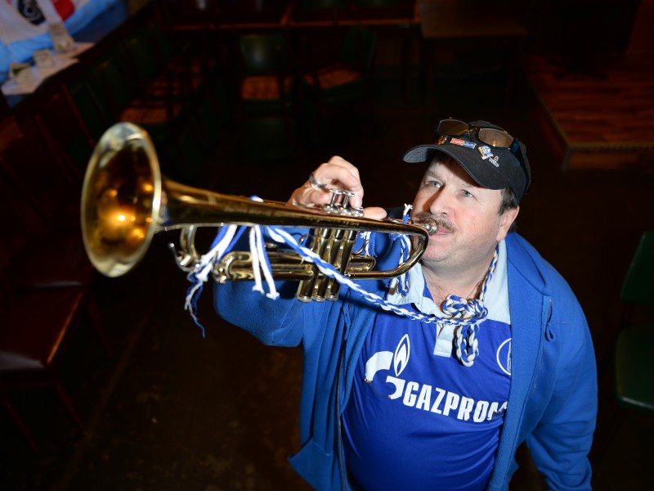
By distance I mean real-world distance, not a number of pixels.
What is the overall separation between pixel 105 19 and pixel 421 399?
252 inches

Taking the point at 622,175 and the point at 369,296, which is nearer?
the point at 369,296

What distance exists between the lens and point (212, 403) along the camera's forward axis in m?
2.97

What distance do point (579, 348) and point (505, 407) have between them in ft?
1.02

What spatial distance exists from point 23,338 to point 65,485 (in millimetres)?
875

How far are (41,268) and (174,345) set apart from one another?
1.00 metres

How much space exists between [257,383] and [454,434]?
1798 mm

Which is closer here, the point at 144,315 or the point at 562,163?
the point at 144,315

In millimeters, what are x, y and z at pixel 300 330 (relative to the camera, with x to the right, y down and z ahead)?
(-87, 275, 1494)

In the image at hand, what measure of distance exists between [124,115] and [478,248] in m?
4.27

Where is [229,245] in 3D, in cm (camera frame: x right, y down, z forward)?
(-24, 0, 111)

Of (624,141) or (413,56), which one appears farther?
(413,56)

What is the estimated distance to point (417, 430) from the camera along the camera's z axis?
1517mm

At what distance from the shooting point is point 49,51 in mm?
4543

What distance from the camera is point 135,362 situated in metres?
3.20

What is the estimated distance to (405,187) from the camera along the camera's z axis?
184 inches

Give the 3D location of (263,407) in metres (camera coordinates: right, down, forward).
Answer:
(-0.41, 1.04, 2.93)

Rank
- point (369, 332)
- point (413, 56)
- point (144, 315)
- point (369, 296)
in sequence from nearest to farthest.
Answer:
point (369, 296)
point (369, 332)
point (144, 315)
point (413, 56)

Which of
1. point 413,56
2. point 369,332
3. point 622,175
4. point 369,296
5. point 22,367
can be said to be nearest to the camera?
point 369,296

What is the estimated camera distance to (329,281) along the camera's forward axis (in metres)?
1.16

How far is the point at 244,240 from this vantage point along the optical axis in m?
1.31

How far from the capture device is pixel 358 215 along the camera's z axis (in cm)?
119

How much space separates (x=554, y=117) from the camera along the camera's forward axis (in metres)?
5.29
